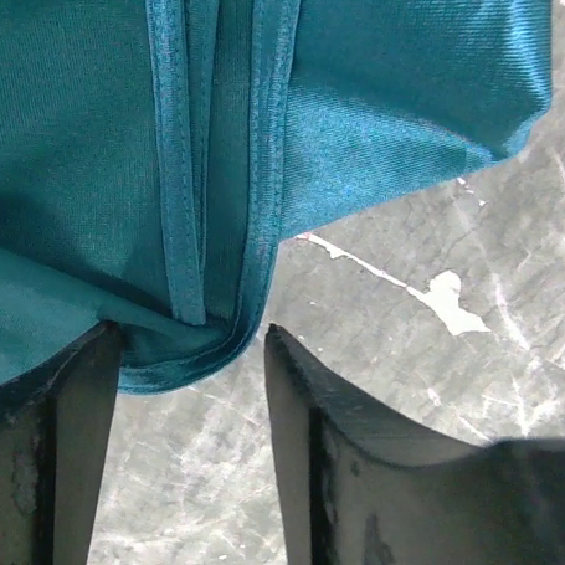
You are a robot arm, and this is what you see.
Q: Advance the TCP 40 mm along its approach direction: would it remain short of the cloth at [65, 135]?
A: nope
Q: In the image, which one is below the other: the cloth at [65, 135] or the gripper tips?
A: the gripper tips
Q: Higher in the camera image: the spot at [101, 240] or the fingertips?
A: the spot at [101, 240]
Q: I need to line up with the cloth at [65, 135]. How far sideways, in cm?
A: left: 2.9 cm
